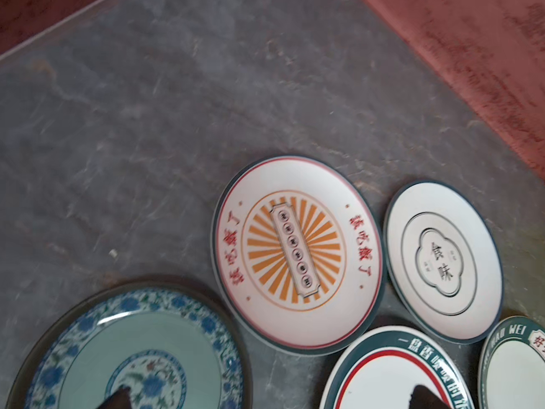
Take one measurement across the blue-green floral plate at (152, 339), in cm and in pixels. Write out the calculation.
Real span ≈ 15.3 cm
Edge pixels: (20, 369), (250, 403)
Span in the image = sqrt((250 - 20)^2 + (403 - 369)^2) = 232 px
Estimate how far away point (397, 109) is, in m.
0.40
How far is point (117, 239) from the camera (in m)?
0.23
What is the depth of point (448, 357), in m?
0.29
